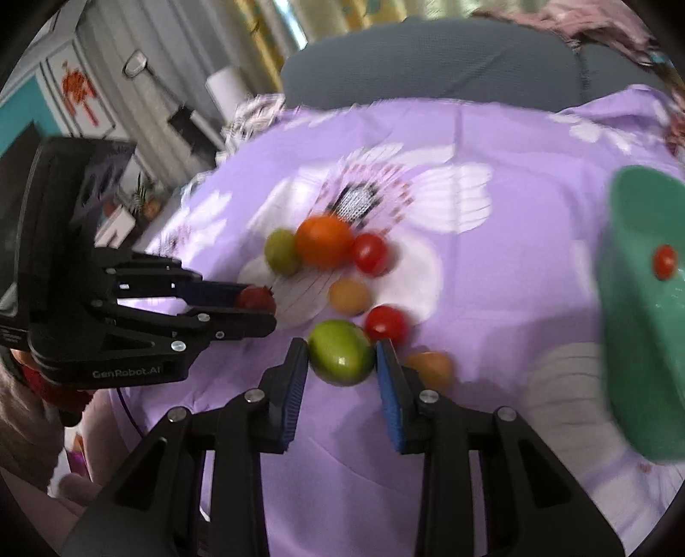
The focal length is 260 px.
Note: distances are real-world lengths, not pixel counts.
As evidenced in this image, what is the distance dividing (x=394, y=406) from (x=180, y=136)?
1549mm

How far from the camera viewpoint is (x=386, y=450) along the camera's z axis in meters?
0.120

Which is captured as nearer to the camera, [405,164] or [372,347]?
[372,347]

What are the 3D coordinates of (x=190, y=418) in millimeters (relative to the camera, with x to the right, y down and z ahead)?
(-48, 44, 64)

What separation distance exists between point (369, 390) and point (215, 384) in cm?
11.4

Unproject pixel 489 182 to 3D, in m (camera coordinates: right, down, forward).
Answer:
(0.125, -0.084, 0.191)

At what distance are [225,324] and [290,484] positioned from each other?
0.098 meters

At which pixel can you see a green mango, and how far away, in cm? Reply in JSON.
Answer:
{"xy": [341, 352], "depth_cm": 11.3}

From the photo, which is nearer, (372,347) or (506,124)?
(372,347)

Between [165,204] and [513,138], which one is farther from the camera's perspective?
[165,204]

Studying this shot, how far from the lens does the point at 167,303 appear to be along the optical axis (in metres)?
0.263

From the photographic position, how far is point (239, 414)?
0.067 m

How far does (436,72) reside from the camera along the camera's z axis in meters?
0.396

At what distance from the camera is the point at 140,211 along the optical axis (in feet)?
5.396

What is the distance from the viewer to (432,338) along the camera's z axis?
0.159 m

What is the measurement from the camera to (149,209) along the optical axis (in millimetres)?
1684

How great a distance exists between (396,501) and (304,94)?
78.3cm

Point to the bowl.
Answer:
[634,343]

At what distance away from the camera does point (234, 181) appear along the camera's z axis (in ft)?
1.386
